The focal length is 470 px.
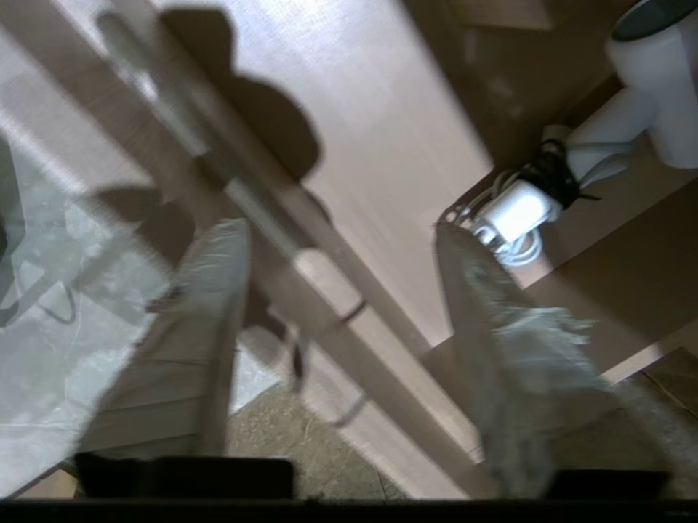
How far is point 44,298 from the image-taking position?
25.40 inches

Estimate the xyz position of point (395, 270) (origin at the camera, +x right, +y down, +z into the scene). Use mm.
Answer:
(42, 8, 455)

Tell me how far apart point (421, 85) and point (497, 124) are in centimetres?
7.7

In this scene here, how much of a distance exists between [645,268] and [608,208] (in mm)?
61

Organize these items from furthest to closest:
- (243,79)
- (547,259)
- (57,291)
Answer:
(57,291) > (547,259) > (243,79)

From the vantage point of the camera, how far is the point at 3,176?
552mm

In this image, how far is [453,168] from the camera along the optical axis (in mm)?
416

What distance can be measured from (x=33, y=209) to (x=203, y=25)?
1.382 feet

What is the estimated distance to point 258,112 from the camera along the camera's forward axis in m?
0.356

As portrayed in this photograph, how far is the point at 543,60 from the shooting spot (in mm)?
382

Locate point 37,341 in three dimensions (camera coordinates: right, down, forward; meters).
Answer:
(-0.484, 0.124, 0.682)

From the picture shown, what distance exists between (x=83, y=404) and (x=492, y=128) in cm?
76.9

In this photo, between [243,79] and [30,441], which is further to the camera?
[30,441]

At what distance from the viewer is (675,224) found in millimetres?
420

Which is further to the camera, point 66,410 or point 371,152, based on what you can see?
point 66,410

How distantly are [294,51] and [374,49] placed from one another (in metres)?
0.059

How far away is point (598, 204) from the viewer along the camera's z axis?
0.438 meters

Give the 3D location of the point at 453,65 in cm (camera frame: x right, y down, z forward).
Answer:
(7.8, -15.1, 37.1)

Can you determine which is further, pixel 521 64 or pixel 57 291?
pixel 57 291

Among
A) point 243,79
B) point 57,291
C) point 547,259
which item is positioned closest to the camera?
point 243,79

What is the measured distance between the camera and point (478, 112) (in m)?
0.395

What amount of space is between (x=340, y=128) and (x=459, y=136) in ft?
0.335

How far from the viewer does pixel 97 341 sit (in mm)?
700
